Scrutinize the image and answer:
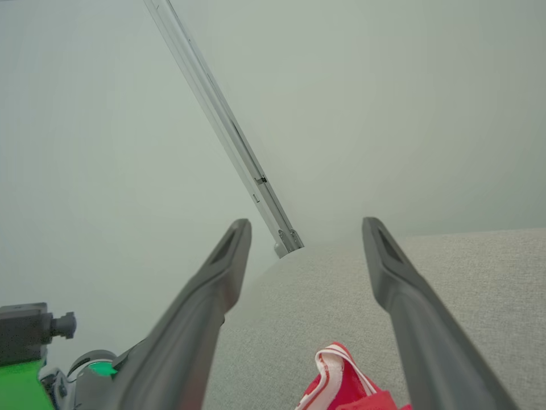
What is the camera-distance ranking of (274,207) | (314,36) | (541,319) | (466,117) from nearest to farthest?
(541,319) < (466,117) < (314,36) < (274,207)

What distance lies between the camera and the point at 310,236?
1.181 metres

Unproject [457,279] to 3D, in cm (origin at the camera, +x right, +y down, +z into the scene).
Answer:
(21.9, 8.8, 31.3)

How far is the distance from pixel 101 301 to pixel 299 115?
763 mm

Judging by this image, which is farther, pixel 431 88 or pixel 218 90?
pixel 218 90

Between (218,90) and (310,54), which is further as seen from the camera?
(218,90)

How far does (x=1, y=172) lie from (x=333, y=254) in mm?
739

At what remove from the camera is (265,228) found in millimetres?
1113

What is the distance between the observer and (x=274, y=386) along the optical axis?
321mm

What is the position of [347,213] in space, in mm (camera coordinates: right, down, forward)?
(266, 32, 986)

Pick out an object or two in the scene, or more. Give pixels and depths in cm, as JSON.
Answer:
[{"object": "garment", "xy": [342, 376], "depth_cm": 22.4}]

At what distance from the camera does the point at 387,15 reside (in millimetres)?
611

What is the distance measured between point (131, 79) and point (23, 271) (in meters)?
0.546

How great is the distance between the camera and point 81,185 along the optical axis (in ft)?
2.326

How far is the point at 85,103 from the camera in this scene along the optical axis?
722 millimetres

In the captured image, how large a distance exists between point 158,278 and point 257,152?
585 mm

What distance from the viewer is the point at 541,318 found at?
221 millimetres

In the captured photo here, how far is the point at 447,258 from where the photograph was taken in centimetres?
36.0
